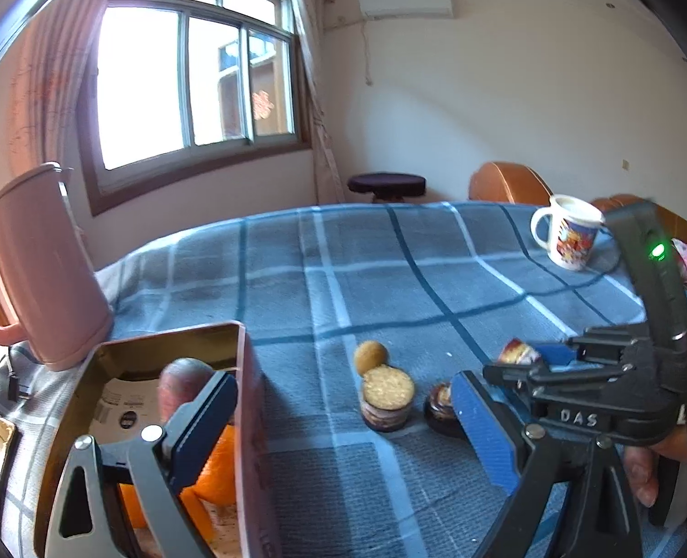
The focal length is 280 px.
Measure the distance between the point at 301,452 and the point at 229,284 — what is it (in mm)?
221

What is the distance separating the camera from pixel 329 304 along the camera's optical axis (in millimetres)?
277

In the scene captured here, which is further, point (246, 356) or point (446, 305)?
point (446, 305)

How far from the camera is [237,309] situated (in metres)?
0.283

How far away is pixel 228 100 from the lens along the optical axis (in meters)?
1.361

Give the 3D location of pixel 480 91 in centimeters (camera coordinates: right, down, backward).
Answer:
(112.7, -158.4, -173.2)

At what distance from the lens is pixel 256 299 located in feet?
0.964

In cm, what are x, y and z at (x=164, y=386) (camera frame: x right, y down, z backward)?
(-11.1, 6.4, -13.7)

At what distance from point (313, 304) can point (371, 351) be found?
0.337 ft

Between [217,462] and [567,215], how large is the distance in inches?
18.48

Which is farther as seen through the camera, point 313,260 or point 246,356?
point 313,260

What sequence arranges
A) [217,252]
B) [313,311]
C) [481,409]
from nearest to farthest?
[481,409] → [313,311] → [217,252]

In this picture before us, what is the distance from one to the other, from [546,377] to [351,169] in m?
2.581

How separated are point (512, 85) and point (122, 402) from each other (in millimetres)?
2757

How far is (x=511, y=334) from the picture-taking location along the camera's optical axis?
0.227m

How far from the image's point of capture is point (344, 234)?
36.2 centimetres

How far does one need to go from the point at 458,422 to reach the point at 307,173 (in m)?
2.305

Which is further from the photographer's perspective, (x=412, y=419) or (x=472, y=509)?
(x=412, y=419)

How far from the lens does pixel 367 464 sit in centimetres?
13.6

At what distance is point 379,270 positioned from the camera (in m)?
0.330

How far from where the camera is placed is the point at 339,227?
368mm

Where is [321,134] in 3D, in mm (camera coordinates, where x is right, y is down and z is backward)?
(-181, -1220, -2131)

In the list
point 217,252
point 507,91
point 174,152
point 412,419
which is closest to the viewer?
point 412,419
